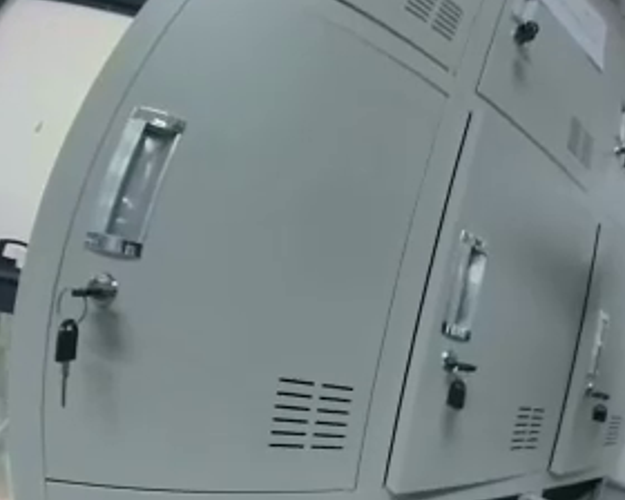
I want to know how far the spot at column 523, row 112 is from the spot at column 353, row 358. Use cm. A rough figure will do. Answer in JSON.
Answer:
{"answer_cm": 37}
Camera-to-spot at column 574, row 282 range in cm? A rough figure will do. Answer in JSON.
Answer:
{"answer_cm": 39}
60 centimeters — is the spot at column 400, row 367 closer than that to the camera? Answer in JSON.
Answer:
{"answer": true}
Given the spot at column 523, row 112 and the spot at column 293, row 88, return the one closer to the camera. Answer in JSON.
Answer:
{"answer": "spot at column 293, row 88"}
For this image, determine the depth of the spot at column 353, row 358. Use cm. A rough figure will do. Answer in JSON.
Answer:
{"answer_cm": 29}
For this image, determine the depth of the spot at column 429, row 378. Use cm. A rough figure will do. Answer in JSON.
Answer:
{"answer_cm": 29}
